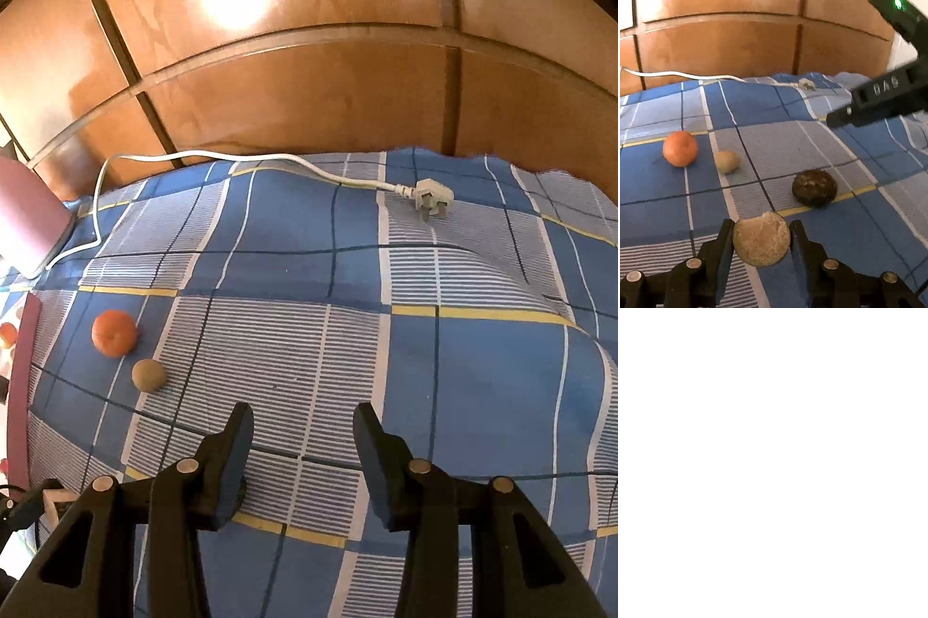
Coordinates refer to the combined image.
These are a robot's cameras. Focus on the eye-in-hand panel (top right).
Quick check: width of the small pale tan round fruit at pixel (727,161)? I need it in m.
~0.028 metres
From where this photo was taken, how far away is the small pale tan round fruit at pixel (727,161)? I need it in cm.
~21.2 centimetres
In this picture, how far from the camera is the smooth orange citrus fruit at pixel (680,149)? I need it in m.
~0.203 metres
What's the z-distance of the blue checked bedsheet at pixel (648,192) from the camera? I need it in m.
~0.189 metres
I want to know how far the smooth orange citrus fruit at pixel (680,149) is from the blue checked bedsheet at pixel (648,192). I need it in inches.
~2.3 inches
